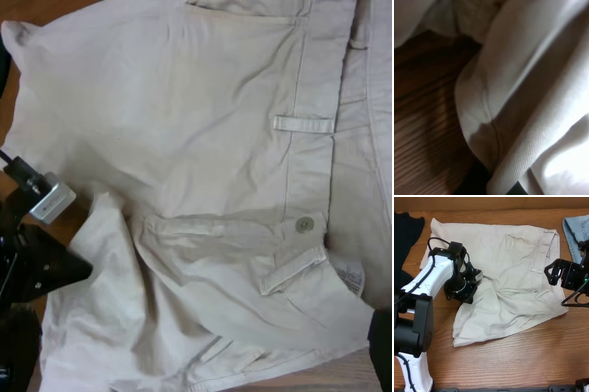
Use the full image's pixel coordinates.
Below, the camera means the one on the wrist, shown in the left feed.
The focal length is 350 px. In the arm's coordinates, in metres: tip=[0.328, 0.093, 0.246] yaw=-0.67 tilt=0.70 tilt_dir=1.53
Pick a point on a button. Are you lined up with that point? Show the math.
Button: pixel (302, 224)
Where the gripper would land if lowered vertically: (308, 273)
Gap right in the picture ≈ -0.022 m
Gap up in the picture ≈ 0.035 m
Picture right, in the arm's axes = (cos(yaw), sin(yaw)) = (cos(-0.67), sin(-0.67)) = (0.784, -0.621)
Picture up, in the arm's axes = (-sin(yaw), cos(yaw)) = (0.621, 0.784)
Move = gap right × picture right + gap up × picture up = -0.022 × (0.784, -0.621) + 0.035 × (0.621, 0.784) = (0.004, 0.041) m
New position = tip + move = (0.328, 0.093) + (0.004, 0.041) = (0.332, 0.134) m
Distance to move = √(0.004² + 0.041²) = 0.041 m
Lined up (within 0.02 m)? 0.041 ≥ 0.02, so no
